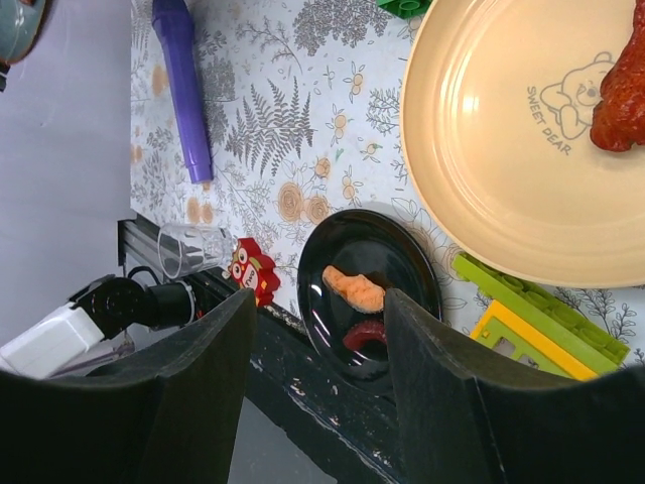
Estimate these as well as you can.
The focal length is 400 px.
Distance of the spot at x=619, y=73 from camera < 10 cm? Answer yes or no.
no

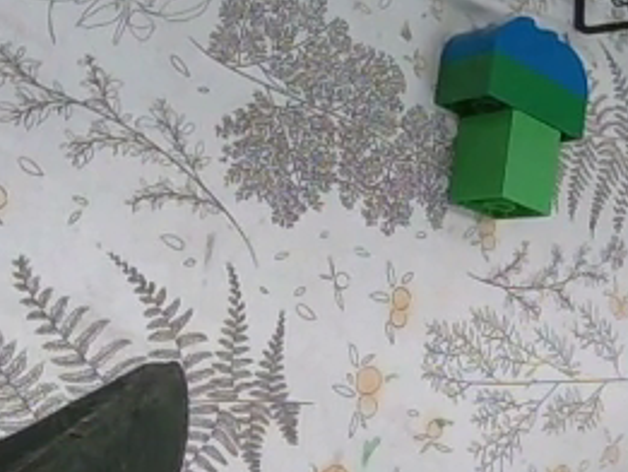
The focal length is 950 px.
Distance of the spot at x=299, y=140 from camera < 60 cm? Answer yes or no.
yes

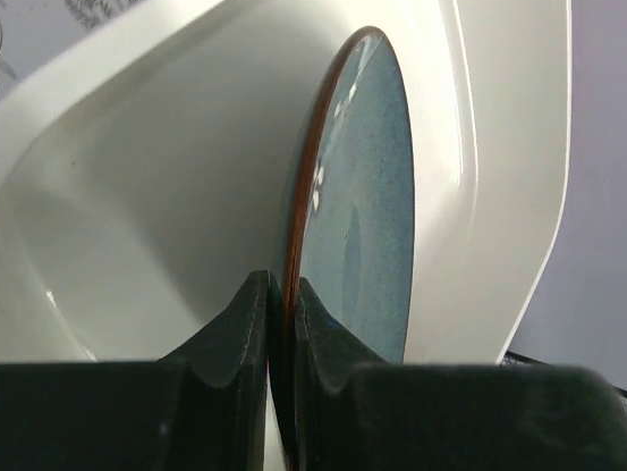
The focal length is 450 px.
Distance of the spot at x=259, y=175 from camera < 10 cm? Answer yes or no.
no

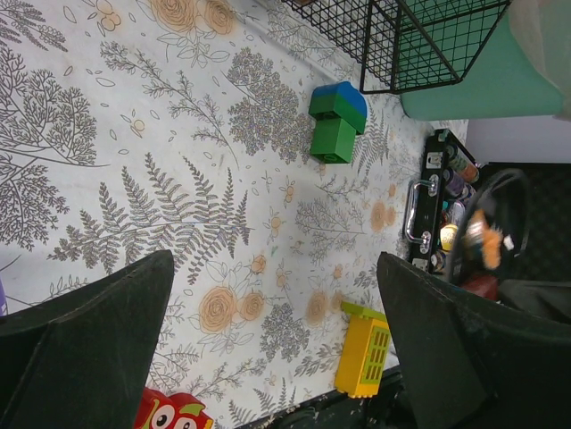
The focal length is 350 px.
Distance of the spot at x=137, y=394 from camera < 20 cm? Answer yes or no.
yes

